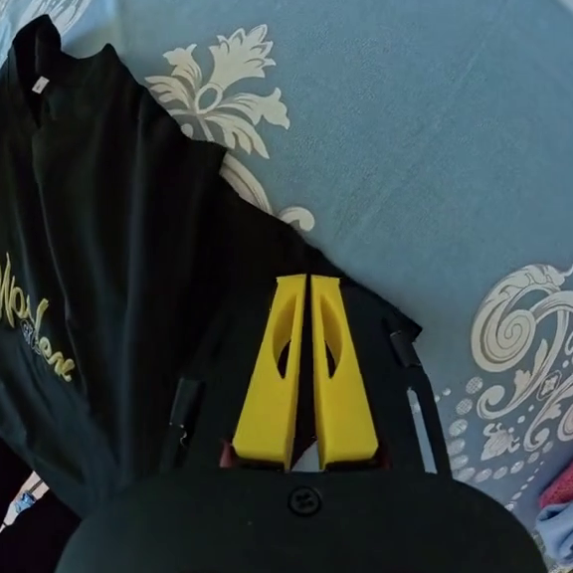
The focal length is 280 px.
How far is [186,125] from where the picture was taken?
0.618 ft

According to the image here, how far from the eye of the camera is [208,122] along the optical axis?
0.186m

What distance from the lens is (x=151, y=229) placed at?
19.1 cm

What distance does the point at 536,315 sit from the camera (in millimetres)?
169

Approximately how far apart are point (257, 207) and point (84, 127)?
187 millimetres

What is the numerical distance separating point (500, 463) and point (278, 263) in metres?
0.296

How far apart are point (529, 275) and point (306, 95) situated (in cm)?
21.7

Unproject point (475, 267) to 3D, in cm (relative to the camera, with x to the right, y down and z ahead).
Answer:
(13.7, -1.4, 17.3)

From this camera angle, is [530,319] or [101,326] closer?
[530,319]

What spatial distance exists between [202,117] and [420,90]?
163 millimetres

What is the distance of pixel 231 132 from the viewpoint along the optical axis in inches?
7.31

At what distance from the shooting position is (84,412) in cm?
25.6

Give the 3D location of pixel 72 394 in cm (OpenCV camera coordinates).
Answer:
(-25.3, 12.4, 25.6)

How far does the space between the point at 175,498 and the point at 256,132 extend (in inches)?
8.13

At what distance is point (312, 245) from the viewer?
0.627ft

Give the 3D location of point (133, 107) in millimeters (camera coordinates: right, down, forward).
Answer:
(-131, -149, 187)

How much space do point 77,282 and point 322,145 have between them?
0.245 meters

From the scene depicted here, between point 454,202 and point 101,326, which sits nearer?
point 454,202

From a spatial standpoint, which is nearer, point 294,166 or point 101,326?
point 294,166

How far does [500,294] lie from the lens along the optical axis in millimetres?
173

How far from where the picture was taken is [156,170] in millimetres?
183
